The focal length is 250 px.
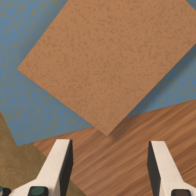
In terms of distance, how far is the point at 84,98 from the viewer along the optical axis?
0.396 metres

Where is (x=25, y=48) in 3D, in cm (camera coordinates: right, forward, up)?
(-11.1, 39.7, 7.6)

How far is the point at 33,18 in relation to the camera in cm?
38.1

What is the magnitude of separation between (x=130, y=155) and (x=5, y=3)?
12.78 inches

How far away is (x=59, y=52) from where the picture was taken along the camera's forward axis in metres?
0.371

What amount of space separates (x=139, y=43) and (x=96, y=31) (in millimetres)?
65

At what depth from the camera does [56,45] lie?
1.207 ft

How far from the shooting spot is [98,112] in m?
0.405

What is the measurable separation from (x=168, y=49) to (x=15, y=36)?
0.755 feet

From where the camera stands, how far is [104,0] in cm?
34.5

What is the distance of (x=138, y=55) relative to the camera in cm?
37.1

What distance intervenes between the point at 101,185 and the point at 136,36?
11.48 inches

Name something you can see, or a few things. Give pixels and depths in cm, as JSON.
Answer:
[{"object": "box", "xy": [111, 53], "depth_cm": 37.1}]

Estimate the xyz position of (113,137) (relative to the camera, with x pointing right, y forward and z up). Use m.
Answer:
(0.027, 0.454, -0.070)

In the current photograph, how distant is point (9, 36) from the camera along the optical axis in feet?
1.282
